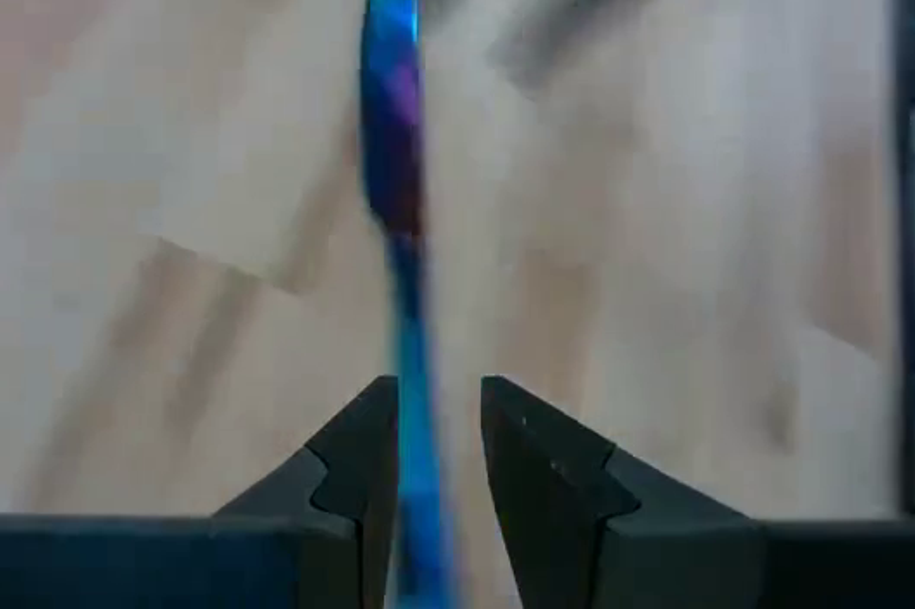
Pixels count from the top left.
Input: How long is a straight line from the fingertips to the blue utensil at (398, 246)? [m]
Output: 0.093 meters
